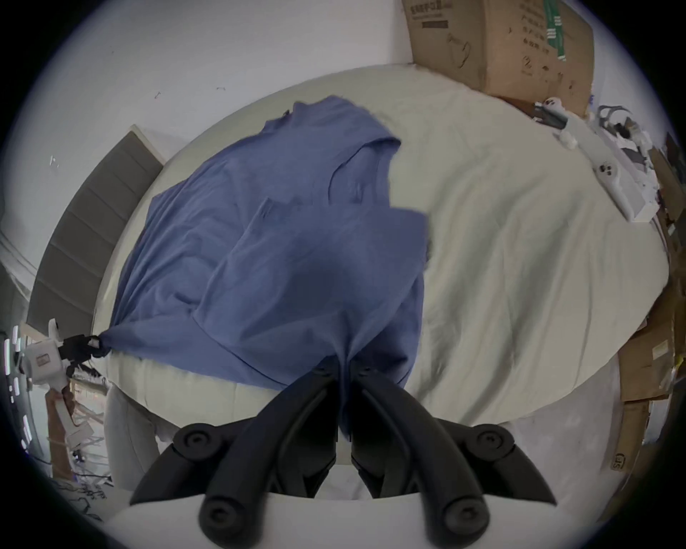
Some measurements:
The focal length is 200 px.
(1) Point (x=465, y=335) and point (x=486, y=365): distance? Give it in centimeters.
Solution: It's about 2.8 cm.
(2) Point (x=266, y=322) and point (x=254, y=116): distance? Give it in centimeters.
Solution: It's about 69.0 cm.
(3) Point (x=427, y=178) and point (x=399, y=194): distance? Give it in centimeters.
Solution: It's about 4.1 cm.
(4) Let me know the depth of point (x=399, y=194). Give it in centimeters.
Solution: 19.1 cm or so.
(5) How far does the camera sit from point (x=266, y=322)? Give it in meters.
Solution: I'd estimate 0.158 m.
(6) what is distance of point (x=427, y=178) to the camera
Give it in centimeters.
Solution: 19.3 cm from the camera.
